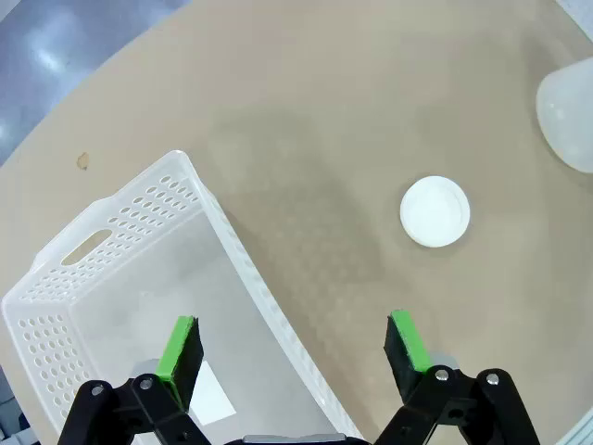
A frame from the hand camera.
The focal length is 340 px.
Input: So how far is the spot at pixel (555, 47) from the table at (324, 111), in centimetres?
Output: About 29.2 cm
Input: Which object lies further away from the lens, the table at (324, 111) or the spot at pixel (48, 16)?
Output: The spot at pixel (48, 16)
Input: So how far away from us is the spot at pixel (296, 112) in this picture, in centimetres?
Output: About 27.2 cm
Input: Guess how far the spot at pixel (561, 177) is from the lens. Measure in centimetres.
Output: About 24.0 cm
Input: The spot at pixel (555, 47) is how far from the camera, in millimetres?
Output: About 256 mm
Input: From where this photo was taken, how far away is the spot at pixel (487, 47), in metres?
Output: About 0.263 m
